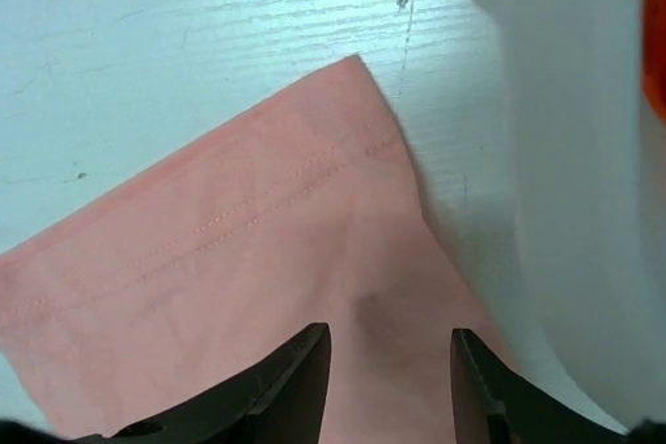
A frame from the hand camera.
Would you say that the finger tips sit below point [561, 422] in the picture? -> no
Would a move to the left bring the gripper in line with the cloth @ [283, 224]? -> yes
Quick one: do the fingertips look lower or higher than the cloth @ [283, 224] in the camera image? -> lower
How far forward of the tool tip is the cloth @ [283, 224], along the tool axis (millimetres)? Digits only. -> 43
